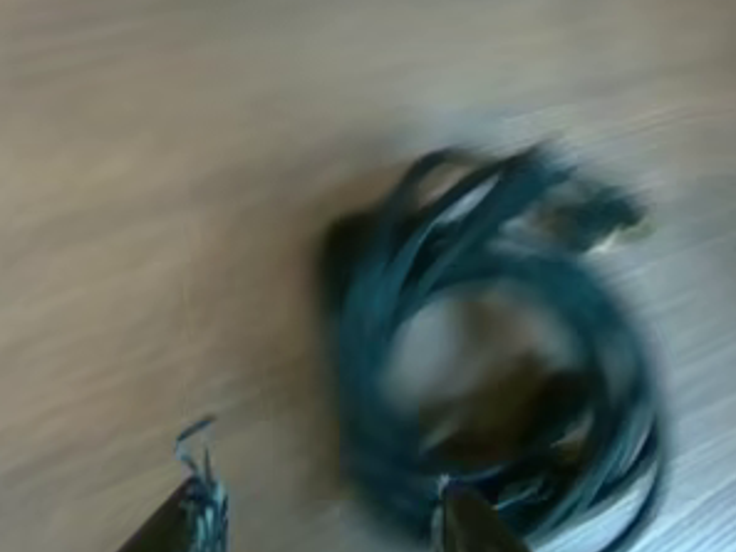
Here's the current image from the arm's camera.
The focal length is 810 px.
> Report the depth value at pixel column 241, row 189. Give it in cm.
~24.9 centimeters.
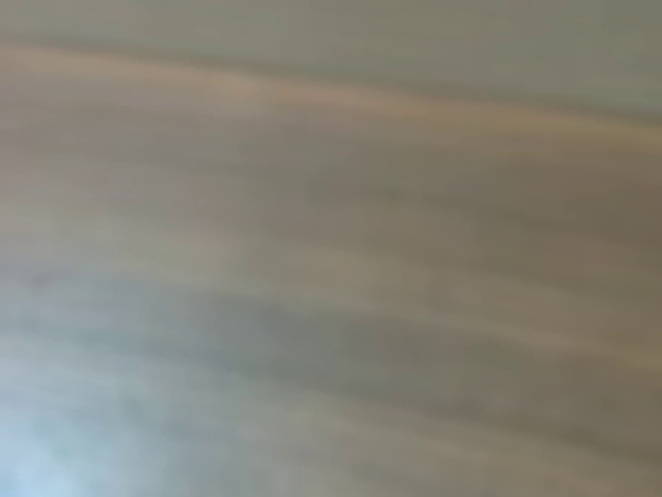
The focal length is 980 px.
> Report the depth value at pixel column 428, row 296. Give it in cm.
~52.4 centimeters.
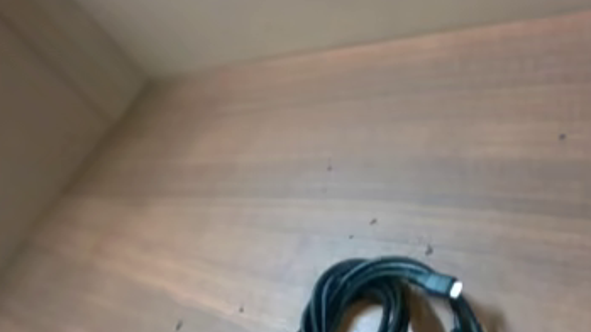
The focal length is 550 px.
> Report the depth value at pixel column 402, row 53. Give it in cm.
~64.2 centimeters.
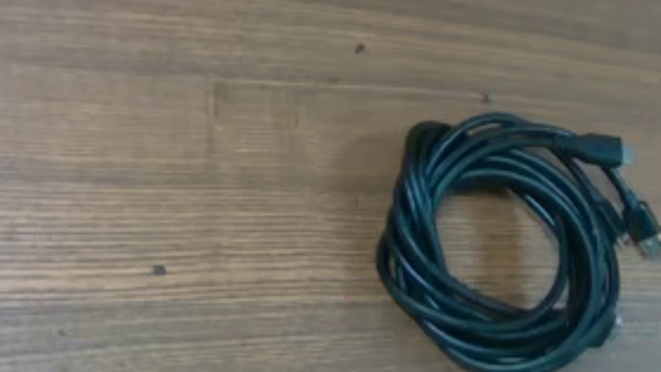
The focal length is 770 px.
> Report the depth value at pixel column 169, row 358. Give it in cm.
~31.2 centimeters.
